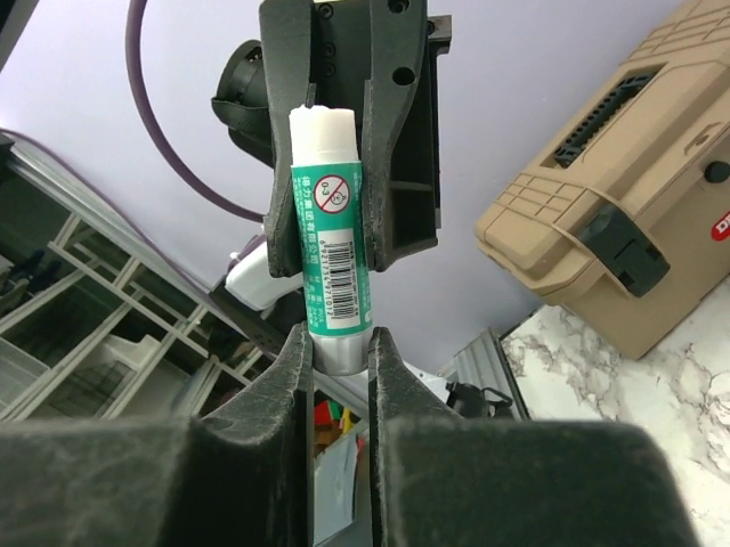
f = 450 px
How much more distant from the viewpoint is point column 33, row 173 than point column 398, row 112?
[1] 0.272 meters [2] 0.125 meters [3] 0.058 meters [4] 0.589 meters
4
Give me the range from the camera to point column 222, row 357.
[1] 4.253 meters [2] 2.615 meters
2
From the camera's point of view, is point column 79, row 252 or point column 509, row 215 farther away?
[1] point column 79, row 252 [2] point column 509, row 215
1
what depth is point column 124, row 370 at
[1] 2.468 meters [2] 1.384 meters
1
Quick one: depth of point column 514, row 307?
[1] 1.231 meters [2] 0.848 meters
2
